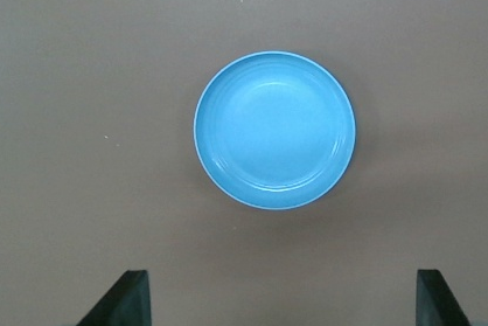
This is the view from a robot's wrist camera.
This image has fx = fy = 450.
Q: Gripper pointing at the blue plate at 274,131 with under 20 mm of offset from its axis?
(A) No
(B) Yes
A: (A)
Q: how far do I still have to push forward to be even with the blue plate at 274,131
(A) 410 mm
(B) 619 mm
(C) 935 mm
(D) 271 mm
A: (A)
